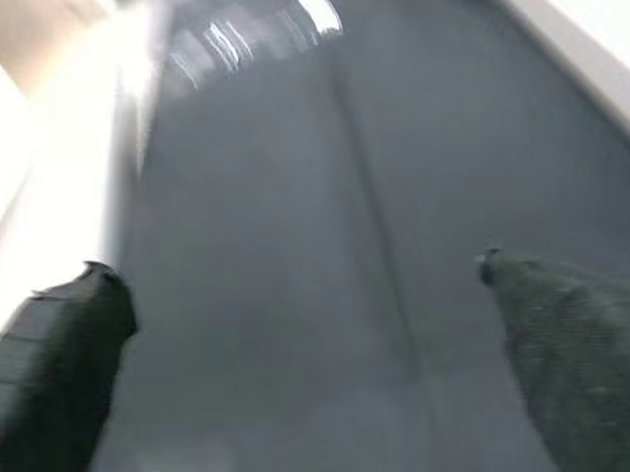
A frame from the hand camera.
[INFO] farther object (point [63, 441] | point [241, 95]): Point [241, 95].
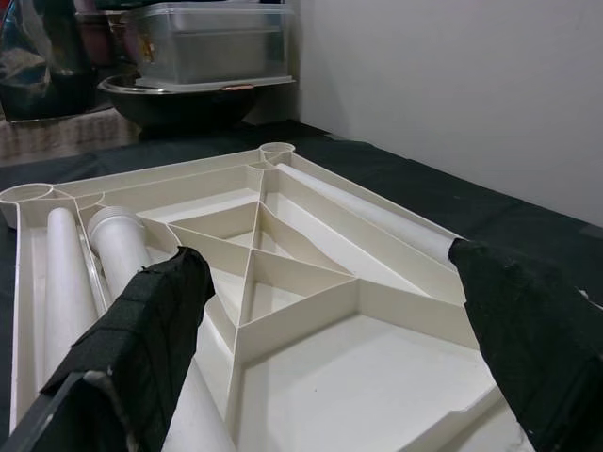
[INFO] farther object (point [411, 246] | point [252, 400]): Point [411, 246].
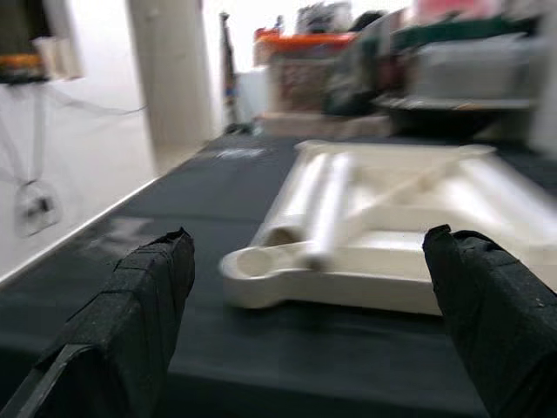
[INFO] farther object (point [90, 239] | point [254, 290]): Point [90, 239].
